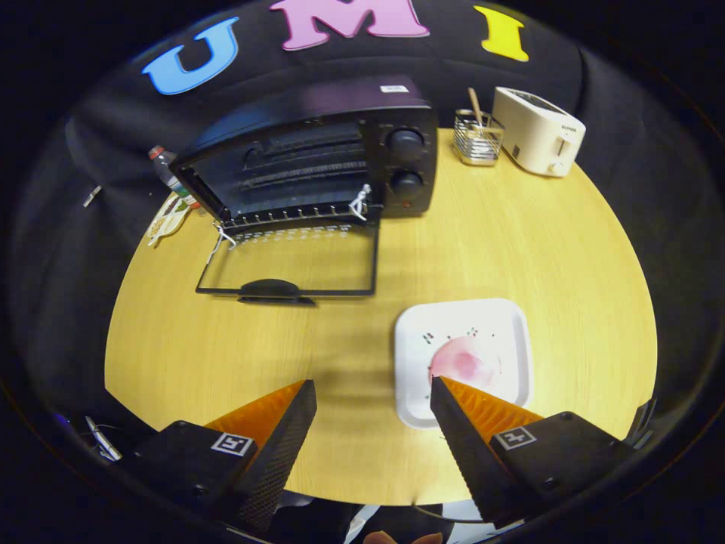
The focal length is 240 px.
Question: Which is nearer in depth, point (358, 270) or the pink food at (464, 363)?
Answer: pink food at (464, 363)

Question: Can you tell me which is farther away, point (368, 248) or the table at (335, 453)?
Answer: point (368, 248)

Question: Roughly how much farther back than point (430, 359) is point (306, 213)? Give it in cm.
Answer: 7.6

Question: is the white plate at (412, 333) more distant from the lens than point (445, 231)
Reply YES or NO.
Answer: NO

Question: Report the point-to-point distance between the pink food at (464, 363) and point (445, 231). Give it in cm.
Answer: 21.3

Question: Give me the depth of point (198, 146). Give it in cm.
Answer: 21.0

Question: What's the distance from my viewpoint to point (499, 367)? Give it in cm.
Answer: 22.5

